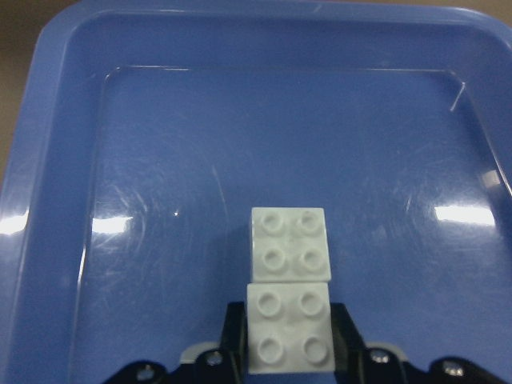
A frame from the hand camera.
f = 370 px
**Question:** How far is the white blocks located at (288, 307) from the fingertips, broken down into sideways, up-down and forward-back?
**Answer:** 0 millimeters to the right / 15 millimeters up / 16 millimeters back

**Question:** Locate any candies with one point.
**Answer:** candies not found

